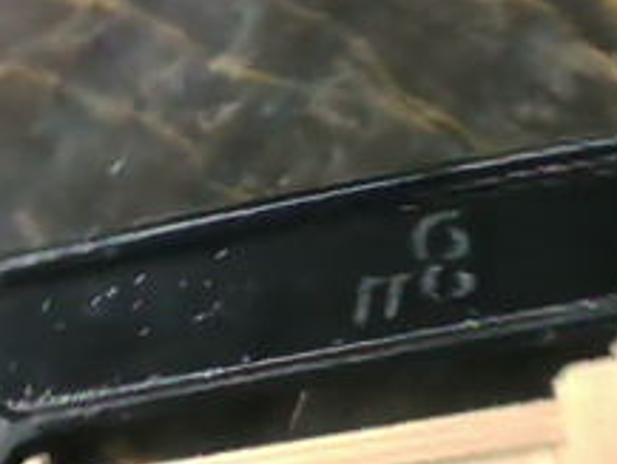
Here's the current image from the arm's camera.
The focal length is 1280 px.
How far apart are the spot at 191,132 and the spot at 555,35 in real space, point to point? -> Roughly 8.8 cm.
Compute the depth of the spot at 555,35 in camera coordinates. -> Roughly 30.2 cm.
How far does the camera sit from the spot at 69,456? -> Roughly 29.7 cm.
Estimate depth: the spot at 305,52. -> Roughly 30.5 cm.
